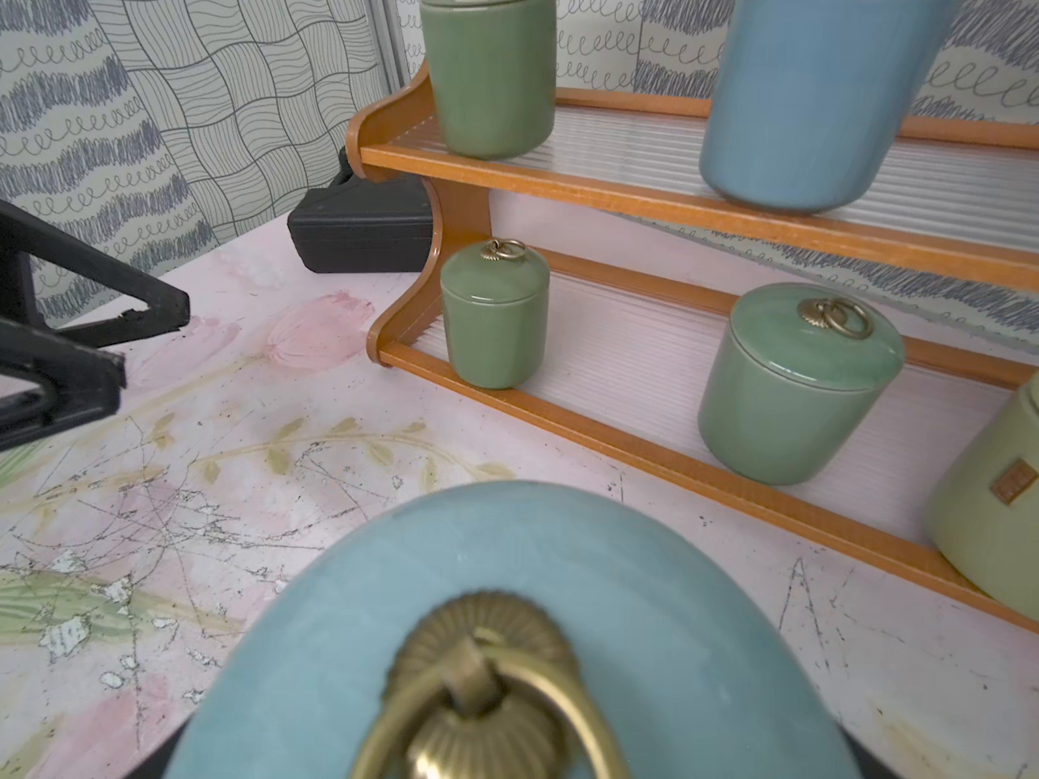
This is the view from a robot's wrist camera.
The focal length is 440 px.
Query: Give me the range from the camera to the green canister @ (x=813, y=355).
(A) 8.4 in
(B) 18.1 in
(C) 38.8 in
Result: A
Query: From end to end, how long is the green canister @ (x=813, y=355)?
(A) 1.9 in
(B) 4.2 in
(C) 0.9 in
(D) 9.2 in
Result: B
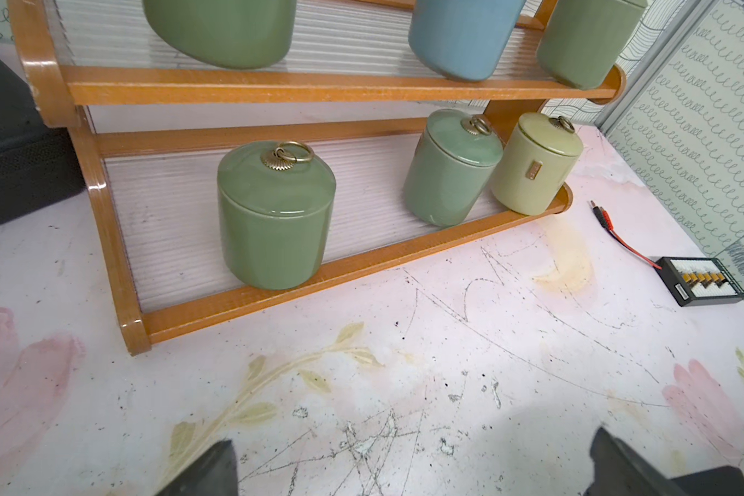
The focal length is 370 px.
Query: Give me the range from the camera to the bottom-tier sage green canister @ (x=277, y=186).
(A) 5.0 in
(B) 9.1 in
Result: B
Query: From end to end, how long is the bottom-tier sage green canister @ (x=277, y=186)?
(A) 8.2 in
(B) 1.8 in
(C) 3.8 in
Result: C
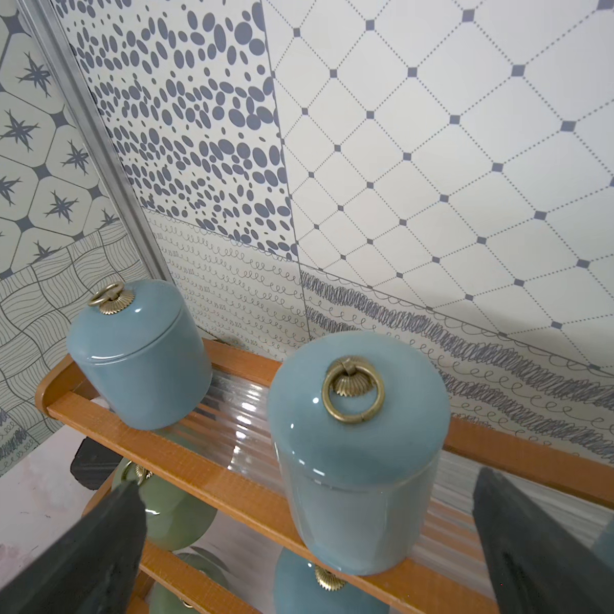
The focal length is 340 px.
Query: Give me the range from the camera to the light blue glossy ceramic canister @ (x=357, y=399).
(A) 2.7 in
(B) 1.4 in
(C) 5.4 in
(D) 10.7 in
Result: C
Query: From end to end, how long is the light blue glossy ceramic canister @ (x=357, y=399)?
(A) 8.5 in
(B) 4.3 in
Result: B
